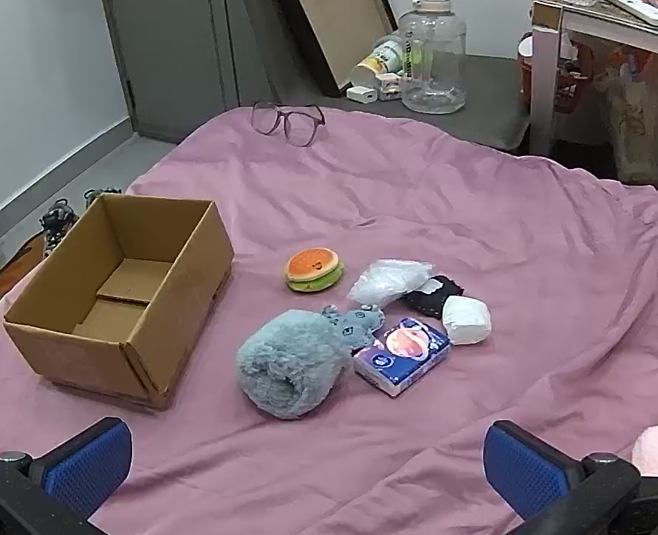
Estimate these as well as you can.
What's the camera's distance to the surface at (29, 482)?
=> 7.4 cm
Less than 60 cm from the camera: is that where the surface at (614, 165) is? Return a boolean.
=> false
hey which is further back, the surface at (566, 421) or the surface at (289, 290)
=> the surface at (289, 290)
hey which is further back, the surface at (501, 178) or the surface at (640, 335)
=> the surface at (501, 178)
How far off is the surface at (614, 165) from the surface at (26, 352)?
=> 116.2 cm
